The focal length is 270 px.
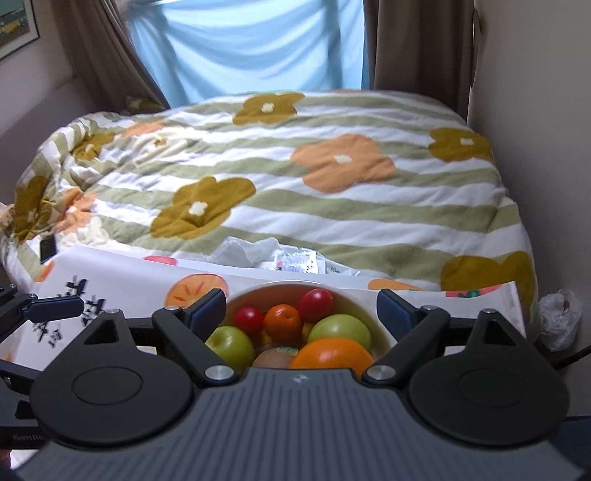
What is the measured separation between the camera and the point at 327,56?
3.962 feet

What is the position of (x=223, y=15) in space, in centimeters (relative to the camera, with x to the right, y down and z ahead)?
(-38.7, -108.4, 106.8)

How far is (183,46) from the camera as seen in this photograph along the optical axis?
1.188m

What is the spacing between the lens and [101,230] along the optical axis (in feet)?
2.278

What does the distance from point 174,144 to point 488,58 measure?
4.253 feet

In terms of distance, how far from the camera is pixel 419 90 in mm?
1105

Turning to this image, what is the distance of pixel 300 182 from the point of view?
27.28 inches

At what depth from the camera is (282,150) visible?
0.805 metres

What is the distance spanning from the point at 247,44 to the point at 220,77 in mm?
246

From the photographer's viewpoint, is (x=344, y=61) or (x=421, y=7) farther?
(x=344, y=61)

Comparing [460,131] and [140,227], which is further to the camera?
[460,131]

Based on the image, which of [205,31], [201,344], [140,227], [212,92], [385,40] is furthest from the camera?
[212,92]

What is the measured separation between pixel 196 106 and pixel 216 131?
0.285m

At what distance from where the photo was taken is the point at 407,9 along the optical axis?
2.673ft

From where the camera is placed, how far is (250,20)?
109.0 cm

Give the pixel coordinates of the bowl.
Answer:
[251, 291]

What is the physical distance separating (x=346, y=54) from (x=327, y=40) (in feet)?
0.404

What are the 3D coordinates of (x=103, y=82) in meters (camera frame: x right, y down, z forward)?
(-1.208, -0.891, 1.202)

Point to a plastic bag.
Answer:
(560, 318)
